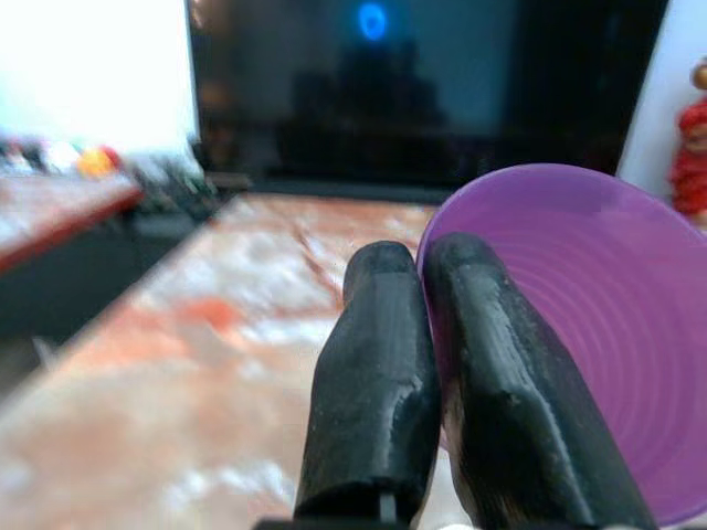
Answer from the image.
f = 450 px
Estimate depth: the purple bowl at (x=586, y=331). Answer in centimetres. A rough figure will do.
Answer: Somewhere near 13 centimetres.
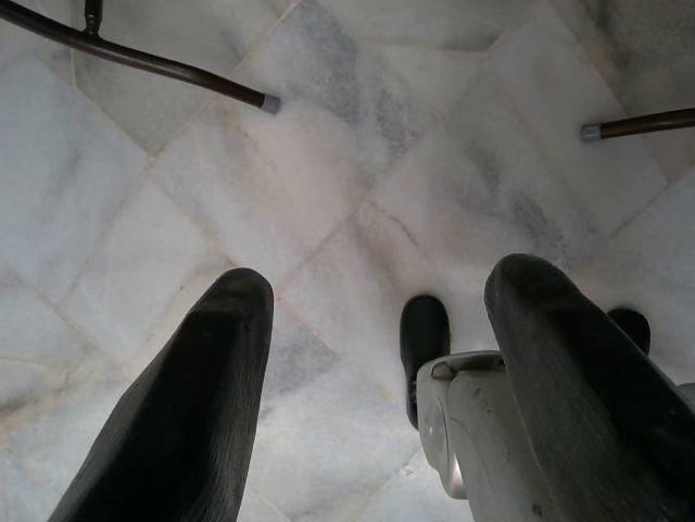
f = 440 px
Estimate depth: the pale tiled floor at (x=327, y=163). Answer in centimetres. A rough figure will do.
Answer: Somewhere near 65 centimetres.
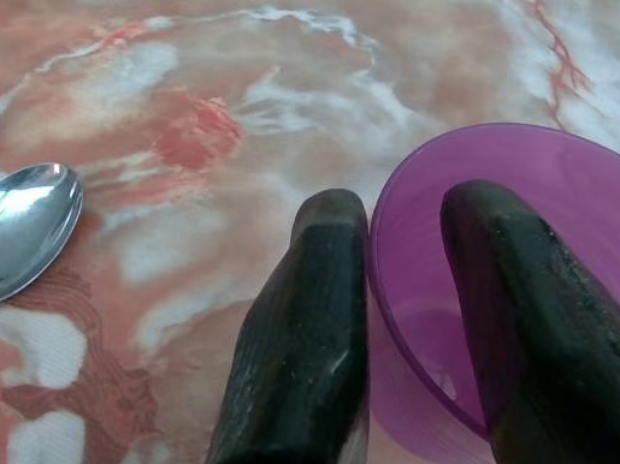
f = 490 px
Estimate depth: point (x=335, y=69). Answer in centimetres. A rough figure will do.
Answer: Somewhere near 24 centimetres.
